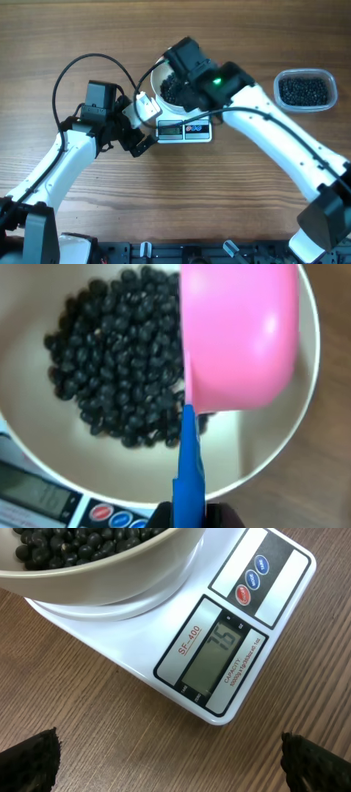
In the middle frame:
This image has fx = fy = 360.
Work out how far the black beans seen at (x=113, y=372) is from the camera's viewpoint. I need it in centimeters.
22.1 centimeters
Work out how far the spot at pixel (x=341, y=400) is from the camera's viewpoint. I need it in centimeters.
29.9 centimeters
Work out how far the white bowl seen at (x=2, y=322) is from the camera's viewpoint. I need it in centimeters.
18.1 centimeters
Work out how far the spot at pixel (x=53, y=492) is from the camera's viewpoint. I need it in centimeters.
24.7 centimeters
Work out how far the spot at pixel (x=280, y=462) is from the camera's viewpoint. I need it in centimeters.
28.9 centimeters
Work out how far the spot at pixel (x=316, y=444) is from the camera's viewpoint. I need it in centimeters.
29.4 centimeters
